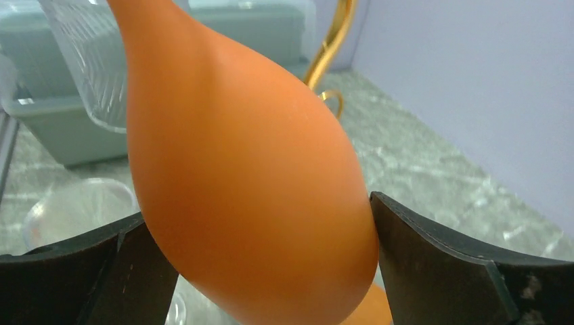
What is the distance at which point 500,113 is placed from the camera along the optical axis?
1.575 ft

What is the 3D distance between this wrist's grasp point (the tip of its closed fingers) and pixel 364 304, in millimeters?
223

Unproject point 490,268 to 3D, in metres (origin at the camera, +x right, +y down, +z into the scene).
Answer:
(0.040, 0.022, 0.058)

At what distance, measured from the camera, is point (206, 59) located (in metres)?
0.074

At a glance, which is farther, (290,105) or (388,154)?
(388,154)

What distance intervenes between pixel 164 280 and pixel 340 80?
26.19 inches

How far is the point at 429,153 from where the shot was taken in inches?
21.18

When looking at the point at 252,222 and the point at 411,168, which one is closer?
the point at 252,222

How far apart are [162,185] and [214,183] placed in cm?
1.4

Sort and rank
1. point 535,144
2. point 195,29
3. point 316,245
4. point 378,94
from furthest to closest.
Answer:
1. point 378,94
2. point 535,144
3. point 316,245
4. point 195,29

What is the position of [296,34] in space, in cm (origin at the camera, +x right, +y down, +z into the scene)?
(0.6, -19.7, 45.8)

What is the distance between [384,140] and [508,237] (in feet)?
0.799

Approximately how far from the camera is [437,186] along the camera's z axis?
0.476 metres

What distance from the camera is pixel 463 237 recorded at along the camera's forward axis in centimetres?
8.9

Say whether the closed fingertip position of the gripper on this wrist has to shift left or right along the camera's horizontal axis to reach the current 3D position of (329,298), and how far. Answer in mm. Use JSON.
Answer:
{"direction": "right", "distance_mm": 19}

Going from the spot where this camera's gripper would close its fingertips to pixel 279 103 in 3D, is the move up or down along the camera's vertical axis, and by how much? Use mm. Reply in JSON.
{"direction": "up", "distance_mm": 35}

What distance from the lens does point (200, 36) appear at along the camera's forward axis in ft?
0.245

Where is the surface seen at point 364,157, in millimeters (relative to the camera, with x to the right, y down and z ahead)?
(126, -7, 511)

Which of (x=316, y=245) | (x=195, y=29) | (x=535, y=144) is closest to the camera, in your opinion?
(x=195, y=29)

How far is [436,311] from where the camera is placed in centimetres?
8.0

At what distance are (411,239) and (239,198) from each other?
0.058 meters

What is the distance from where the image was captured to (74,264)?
6.9 centimetres

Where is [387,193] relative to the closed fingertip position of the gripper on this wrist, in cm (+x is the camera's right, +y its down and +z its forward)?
(15.3, 3.2, 30.4)

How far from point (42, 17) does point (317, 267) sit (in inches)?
16.07

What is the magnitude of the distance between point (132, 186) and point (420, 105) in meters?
0.557

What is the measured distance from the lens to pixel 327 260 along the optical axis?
98 mm

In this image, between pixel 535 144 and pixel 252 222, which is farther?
pixel 535 144
